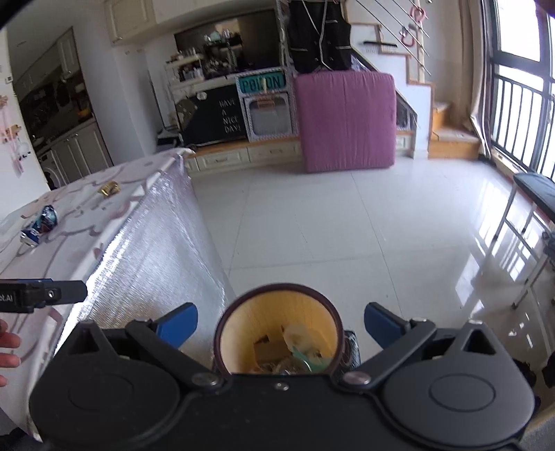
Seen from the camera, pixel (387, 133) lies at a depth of 172cm.
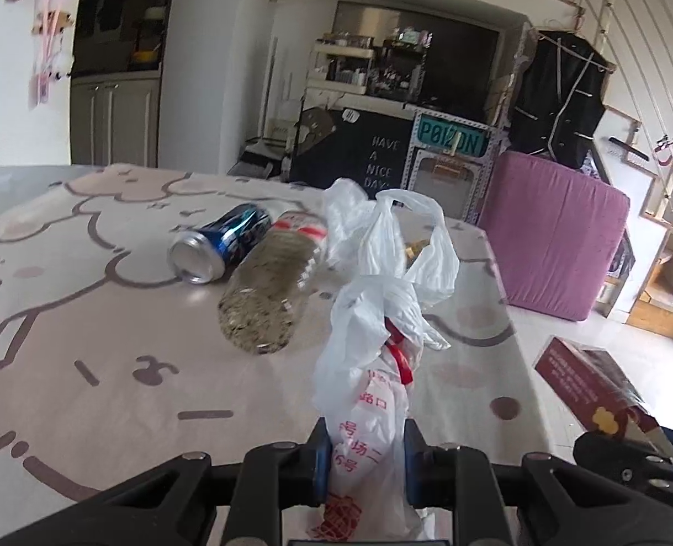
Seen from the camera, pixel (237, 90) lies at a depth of 217cm.
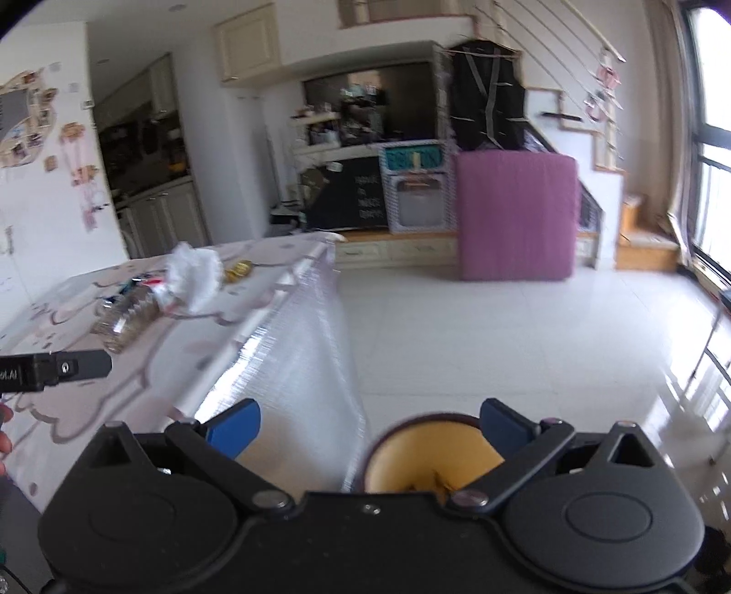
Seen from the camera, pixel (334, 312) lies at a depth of 71cm.
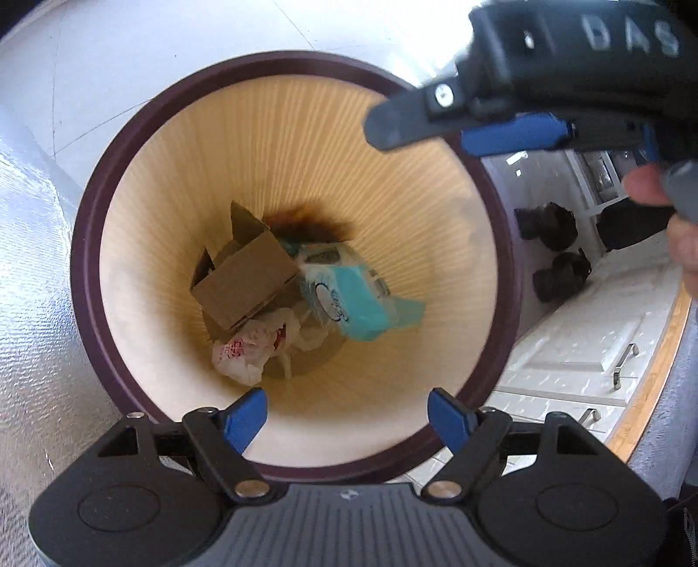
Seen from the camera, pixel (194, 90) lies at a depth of 13cm.
